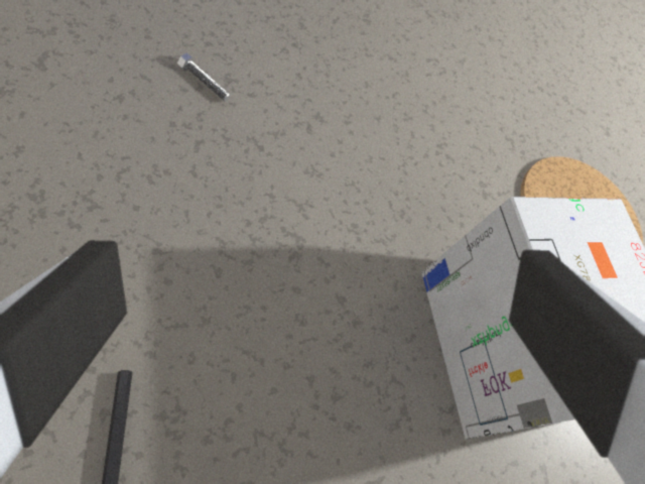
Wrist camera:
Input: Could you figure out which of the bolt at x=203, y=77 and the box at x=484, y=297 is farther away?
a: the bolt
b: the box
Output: a
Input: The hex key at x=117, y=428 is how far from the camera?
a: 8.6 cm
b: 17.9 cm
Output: b
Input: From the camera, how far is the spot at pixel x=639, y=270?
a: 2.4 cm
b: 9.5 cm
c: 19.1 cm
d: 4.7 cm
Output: c
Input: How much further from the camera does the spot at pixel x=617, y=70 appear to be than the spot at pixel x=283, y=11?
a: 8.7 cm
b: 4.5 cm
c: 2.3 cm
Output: a
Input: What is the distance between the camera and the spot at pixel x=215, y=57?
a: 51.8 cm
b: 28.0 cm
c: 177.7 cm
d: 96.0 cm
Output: b
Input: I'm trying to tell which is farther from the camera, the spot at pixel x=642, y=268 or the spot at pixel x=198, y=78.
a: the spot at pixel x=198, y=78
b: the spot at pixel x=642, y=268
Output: a
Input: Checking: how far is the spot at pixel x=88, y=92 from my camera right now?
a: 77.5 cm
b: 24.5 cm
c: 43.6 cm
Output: b
